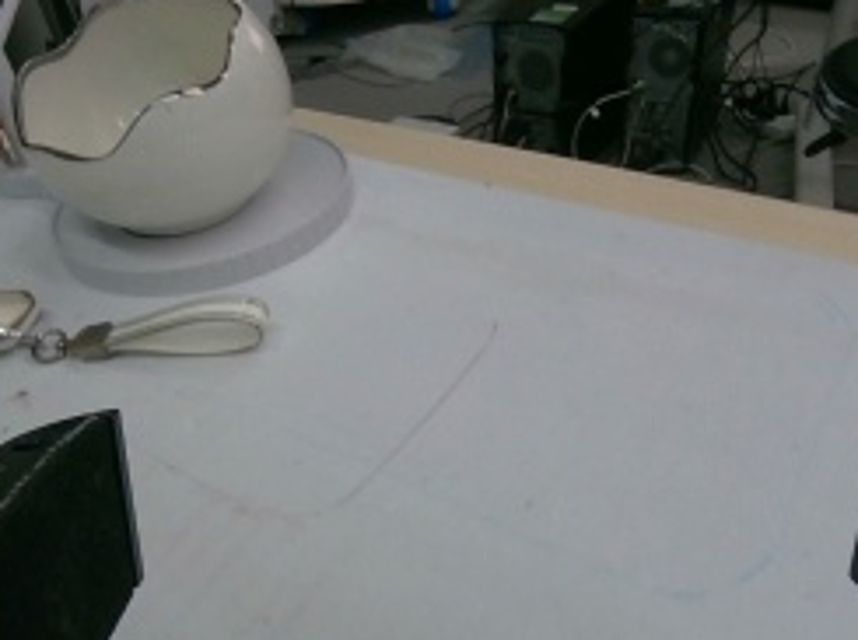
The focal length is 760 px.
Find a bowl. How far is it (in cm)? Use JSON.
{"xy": [183, 103], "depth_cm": 32.9}
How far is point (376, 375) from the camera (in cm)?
31.6
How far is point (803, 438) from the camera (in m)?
0.268
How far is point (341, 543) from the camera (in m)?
0.255
